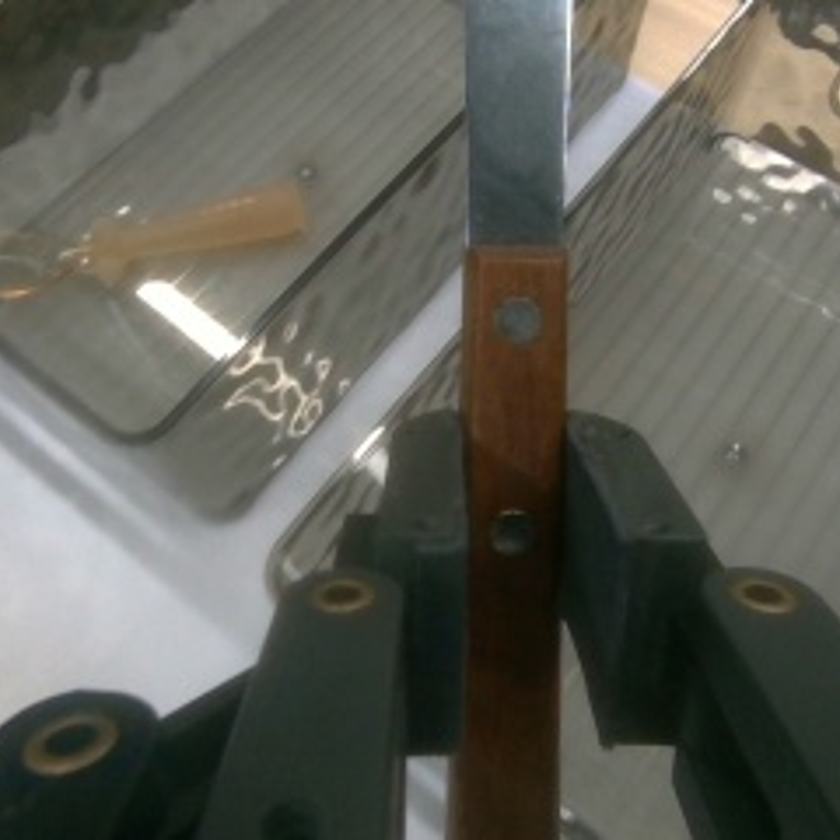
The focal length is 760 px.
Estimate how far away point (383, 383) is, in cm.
26.8
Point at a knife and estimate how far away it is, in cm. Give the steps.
Pixel: (512, 348)
Edges: (463, 419), (561, 420)
Span in pixels = sqrt((561 - 463)^2 + (420 - 419)^2) = 98 px
Real span ≈ 1.1 cm
Depth = focal length * real span / span in pixels = 760 * 1.1 / 98 = 8.5 cm
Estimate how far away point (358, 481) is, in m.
0.183
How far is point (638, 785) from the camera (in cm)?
21.7
